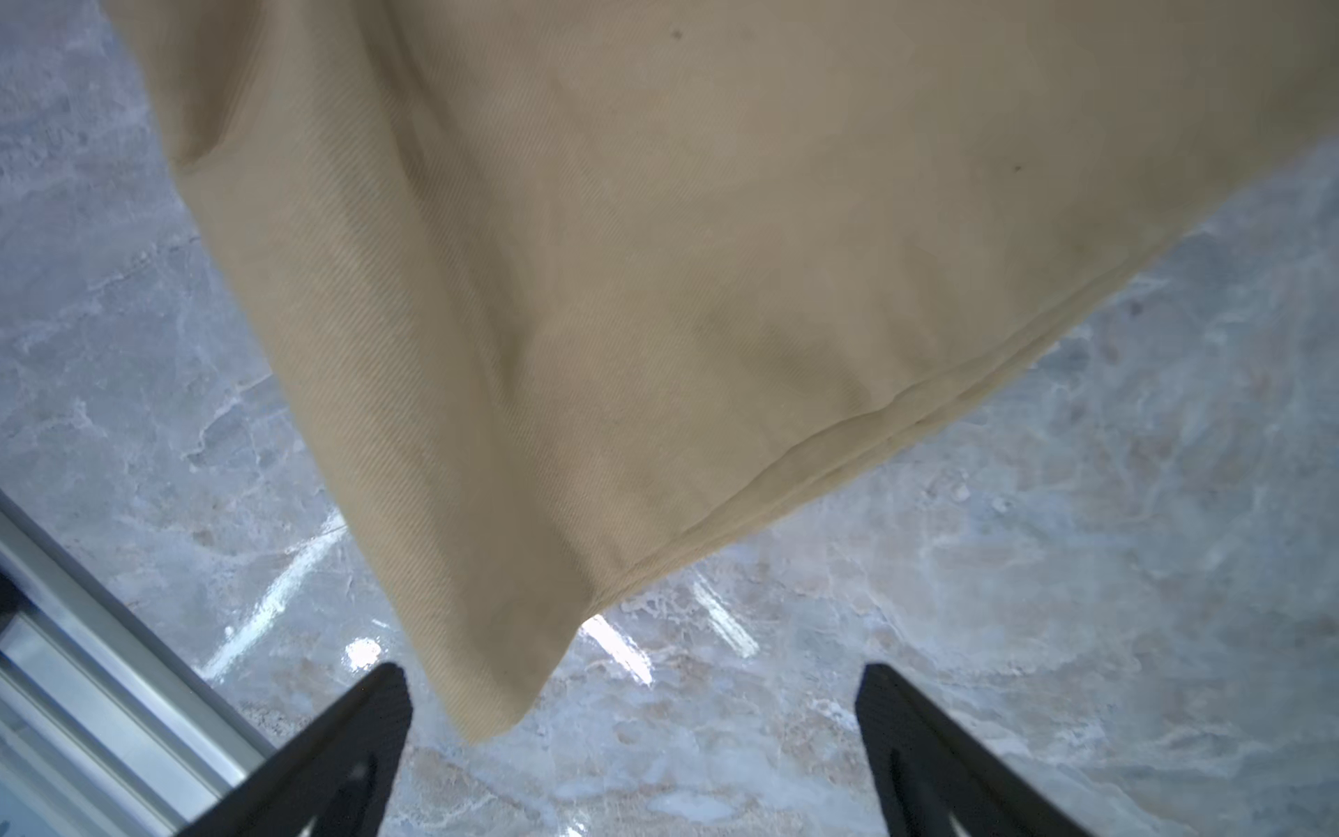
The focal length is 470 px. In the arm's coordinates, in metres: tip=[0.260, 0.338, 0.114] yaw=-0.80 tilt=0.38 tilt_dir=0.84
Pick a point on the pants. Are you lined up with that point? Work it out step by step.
Pants: at (653, 253)
Going straight down, the gripper lands at: (654, 538)
Offset right in the image ≈ -0.002 m
Offset up in the image ≈ 0.097 m
Image right, in the arm's axes = (cos(yaw), sin(yaw)) = (cos(-0.80), sin(-0.80)) = (0.697, -0.717)
Image up, in the arm's axes = (-sin(yaw), cos(yaw)) = (0.717, 0.697)
Move = offset right · image right + offset up · image up = -0.002 · (0.697, -0.717) + 0.097 · (0.717, 0.697) = (0.068, 0.069) m
Goal = tip + move = (0.260, 0.338) + (0.068, 0.069) = (0.328, 0.407) m
Length of the move = √(0.068² + 0.069²) = 0.097 m
Lined up (within 0.02 m)? 0.097 ≥ 0.02, so no
